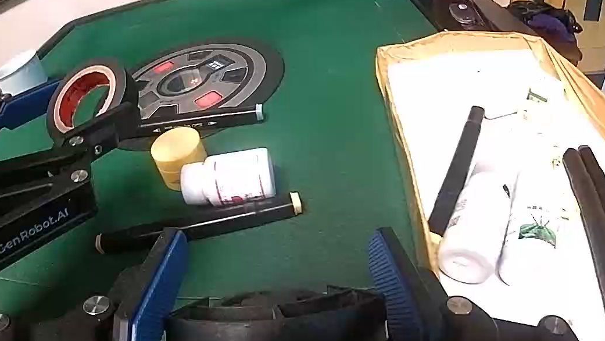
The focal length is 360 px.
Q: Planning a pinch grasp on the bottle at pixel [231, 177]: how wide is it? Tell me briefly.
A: Width-wise, the bottle at pixel [231, 177] comes in at 0.034 m.
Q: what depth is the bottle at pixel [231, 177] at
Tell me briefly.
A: The z-distance from the camera to the bottle at pixel [231, 177] is 0.232 m.
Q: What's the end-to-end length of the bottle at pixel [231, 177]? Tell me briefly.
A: The estimate for the length of the bottle at pixel [231, 177] is 0.064 m.
